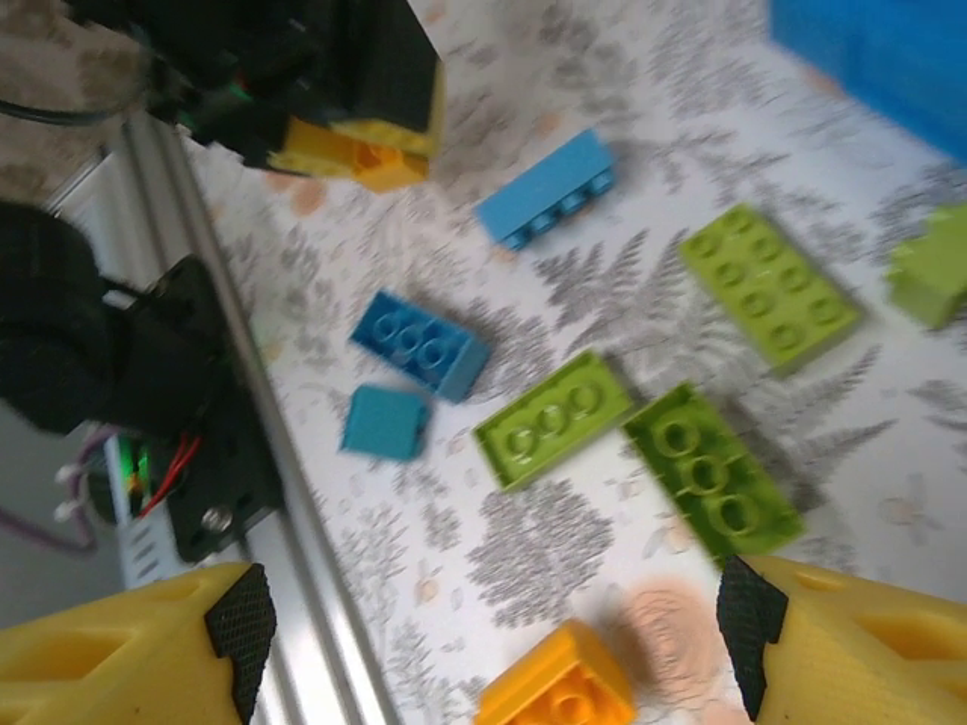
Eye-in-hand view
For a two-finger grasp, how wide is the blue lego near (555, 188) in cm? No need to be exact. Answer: 3cm
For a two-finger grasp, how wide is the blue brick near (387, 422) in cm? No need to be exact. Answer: 4cm
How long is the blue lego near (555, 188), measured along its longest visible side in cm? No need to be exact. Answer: It's about 6cm long.
